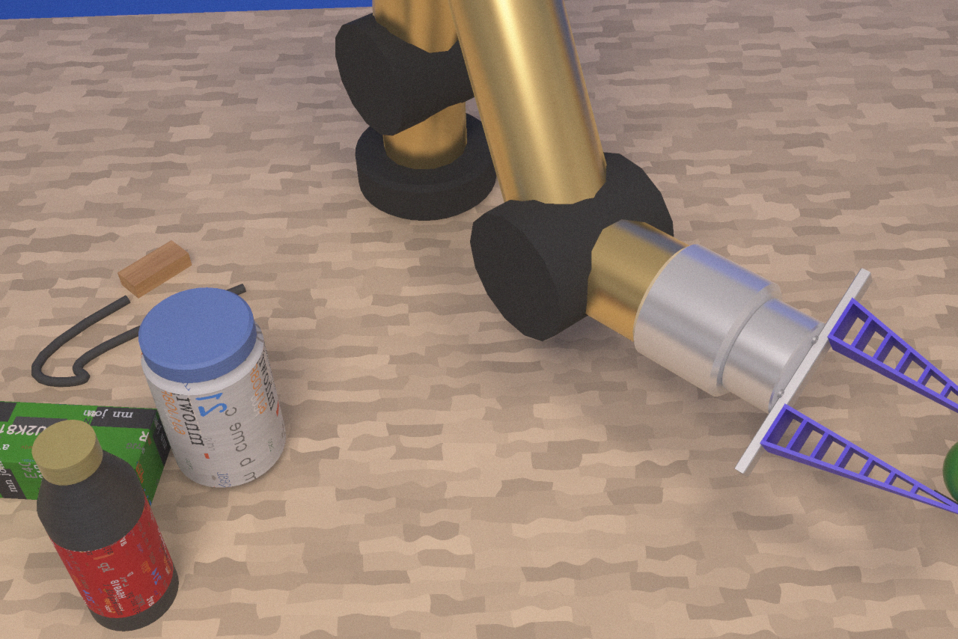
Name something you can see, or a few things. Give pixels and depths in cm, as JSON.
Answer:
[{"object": "bottle", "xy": [102, 528], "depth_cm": 54.6}]

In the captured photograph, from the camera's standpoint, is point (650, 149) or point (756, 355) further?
point (650, 149)

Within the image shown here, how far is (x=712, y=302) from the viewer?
0.587m

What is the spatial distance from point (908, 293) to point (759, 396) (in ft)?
0.849

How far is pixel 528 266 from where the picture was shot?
2.067 feet

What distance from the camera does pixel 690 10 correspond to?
1.055 metres

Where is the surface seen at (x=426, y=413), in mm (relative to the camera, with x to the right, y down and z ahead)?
(-34, 61, 715)

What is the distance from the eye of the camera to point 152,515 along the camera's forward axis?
1.928 feet

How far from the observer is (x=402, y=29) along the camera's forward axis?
0.750 metres

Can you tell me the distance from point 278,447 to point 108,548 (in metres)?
0.145

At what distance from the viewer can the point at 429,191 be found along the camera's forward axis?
82.4cm

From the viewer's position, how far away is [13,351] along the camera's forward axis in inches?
30.03

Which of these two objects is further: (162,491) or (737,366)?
(162,491)

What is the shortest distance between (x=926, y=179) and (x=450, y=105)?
382 mm

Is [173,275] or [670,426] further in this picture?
[173,275]

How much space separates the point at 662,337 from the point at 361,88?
1.065 ft

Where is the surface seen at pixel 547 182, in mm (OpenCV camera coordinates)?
(39, -78, 631)

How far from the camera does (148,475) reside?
663mm
